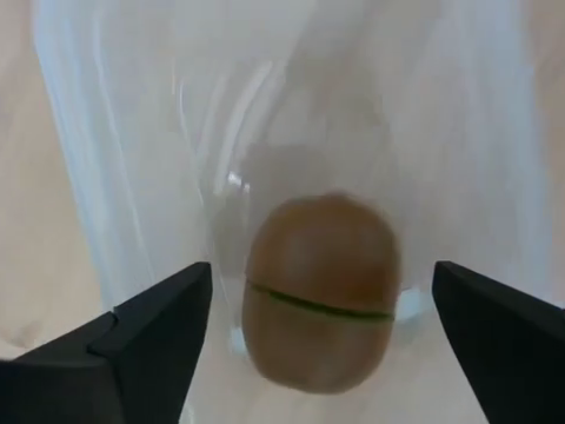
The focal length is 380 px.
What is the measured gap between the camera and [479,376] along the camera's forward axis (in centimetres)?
8.4

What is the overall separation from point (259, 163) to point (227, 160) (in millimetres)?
13

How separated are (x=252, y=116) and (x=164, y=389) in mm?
106

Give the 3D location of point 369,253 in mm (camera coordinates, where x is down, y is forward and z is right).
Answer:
(12, 111, 25)

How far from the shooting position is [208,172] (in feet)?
0.502

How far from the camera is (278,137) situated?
0.153 meters

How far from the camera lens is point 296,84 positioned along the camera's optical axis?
0.496ft

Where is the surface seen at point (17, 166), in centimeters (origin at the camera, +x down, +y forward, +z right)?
(-1.8, 15.1, -10.4)

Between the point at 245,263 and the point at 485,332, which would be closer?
the point at 485,332

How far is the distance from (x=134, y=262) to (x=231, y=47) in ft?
0.307

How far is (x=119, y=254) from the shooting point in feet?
0.508

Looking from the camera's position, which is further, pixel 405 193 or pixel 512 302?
pixel 405 193

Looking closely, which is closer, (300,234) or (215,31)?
(300,234)

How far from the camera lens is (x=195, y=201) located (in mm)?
154

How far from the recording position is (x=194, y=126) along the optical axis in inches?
5.95

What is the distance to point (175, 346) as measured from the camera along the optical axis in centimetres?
8.2

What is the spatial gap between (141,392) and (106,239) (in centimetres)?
10.0

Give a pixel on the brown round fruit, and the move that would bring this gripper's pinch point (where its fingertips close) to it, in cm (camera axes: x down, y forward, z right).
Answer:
[317, 293], offset (0.3, 0.0, -0.3)
